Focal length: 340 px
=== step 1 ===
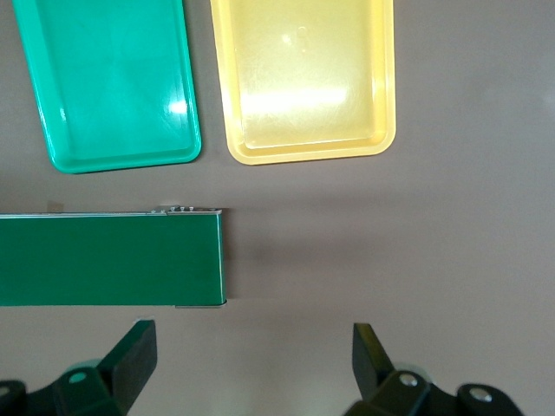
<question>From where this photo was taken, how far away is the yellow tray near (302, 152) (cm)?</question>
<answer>Approximately 53.6 centimetres</answer>
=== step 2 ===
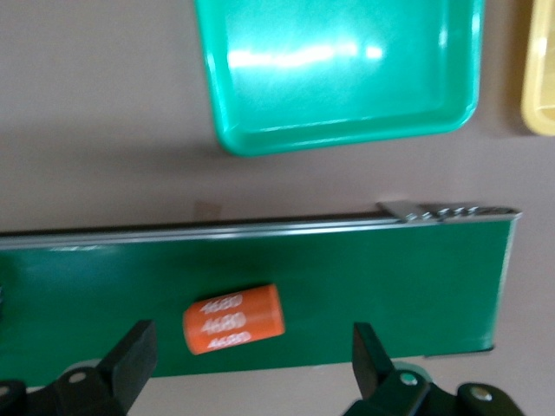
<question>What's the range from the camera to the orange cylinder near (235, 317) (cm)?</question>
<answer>Approximately 29.8 centimetres</answer>
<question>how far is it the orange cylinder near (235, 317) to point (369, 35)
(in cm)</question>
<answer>Approximately 29.1 centimetres</answer>
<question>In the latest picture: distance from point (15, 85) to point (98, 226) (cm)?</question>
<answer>Approximately 15.3 centimetres</answer>
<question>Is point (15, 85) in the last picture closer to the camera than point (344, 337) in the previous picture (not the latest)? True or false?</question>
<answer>True</answer>
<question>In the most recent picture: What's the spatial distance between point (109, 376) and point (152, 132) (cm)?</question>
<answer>Approximately 26.7 centimetres</answer>
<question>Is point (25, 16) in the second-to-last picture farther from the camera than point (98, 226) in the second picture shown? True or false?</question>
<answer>True</answer>
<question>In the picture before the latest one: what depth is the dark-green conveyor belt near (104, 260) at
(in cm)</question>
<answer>Approximately 52.9 centimetres</answer>
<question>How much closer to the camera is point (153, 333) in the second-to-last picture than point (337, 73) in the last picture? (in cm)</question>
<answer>17.5 centimetres</answer>
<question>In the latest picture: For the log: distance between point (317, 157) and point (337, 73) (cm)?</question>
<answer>Approximately 8.4 centimetres</answer>
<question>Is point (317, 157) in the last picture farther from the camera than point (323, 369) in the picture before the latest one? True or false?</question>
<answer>False</answer>
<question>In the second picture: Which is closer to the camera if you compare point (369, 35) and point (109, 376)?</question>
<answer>Point (109, 376)</answer>
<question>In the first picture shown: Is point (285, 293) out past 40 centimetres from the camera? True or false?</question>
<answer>True</answer>
